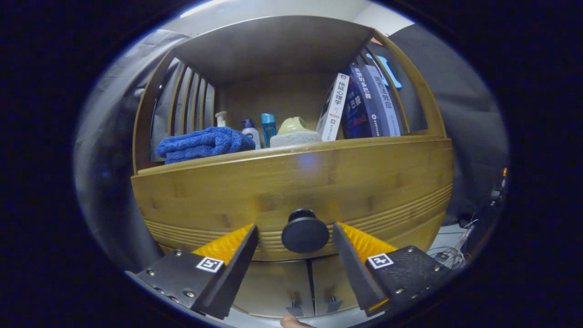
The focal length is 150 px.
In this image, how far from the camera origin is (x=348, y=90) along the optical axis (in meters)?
0.370

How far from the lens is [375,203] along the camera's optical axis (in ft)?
0.510

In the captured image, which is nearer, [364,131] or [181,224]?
[181,224]

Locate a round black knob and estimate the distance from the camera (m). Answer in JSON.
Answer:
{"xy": [304, 231], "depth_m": 0.123}

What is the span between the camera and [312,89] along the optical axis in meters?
0.493

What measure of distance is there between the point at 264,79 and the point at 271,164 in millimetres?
538

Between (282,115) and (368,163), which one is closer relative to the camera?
(368,163)

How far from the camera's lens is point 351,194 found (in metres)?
0.153

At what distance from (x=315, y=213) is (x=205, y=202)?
12.6cm

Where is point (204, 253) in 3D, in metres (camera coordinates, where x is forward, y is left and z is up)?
(0.078, 0.066, -0.070)

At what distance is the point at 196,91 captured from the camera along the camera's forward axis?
1.080 feet

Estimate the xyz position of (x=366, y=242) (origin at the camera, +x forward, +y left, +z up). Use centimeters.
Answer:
(9.7, -5.9, -6.7)

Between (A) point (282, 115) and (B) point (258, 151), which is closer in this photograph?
(B) point (258, 151)

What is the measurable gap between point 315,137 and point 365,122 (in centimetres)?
21.4

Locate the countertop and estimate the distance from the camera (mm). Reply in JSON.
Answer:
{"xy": [291, 148], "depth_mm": 150}

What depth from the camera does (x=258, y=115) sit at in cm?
49.4

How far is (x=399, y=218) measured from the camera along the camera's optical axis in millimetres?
159

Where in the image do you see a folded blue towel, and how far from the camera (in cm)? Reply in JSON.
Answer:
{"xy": [202, 144], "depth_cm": 20.3}

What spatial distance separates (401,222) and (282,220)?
0.168 meters

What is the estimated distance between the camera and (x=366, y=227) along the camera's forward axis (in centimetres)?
15.9
